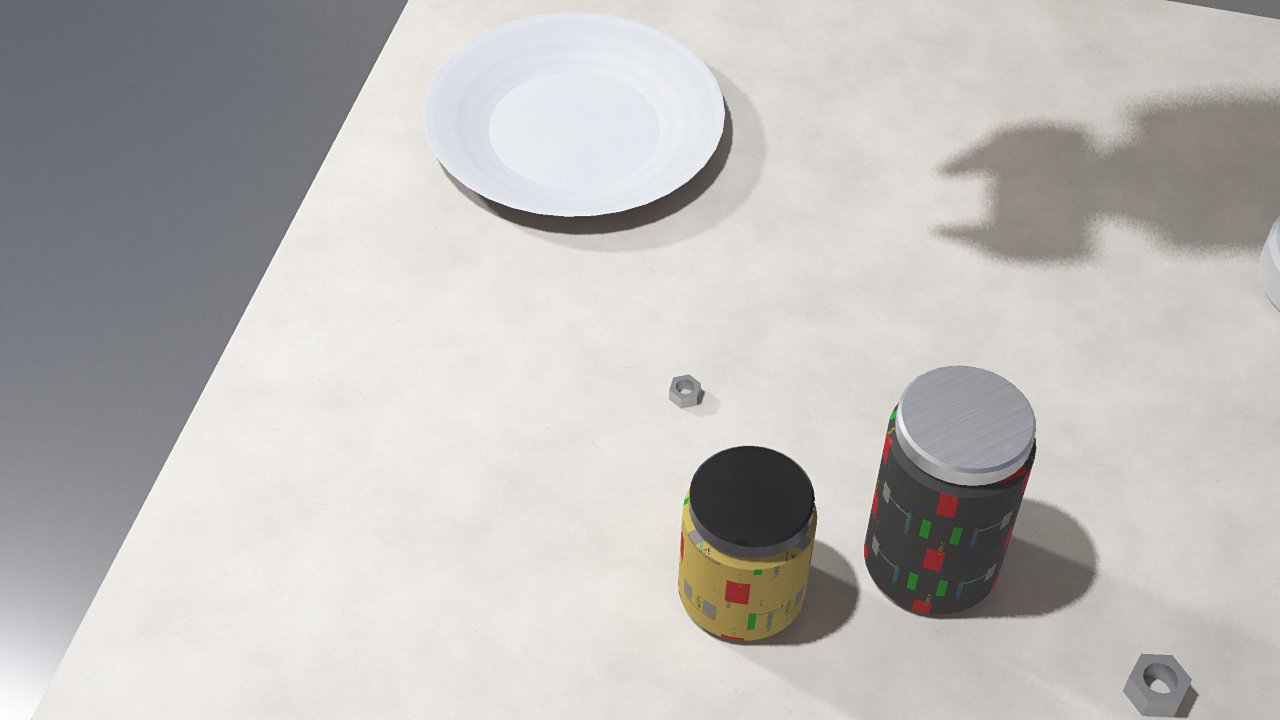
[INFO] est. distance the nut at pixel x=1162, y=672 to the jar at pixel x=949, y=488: 19 cm
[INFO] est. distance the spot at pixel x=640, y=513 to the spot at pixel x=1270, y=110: 63 cm
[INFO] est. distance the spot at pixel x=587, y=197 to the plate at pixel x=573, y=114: 10 cm
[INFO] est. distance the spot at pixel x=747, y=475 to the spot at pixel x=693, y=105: 42 cm
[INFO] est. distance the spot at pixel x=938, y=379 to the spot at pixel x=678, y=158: 37 cm
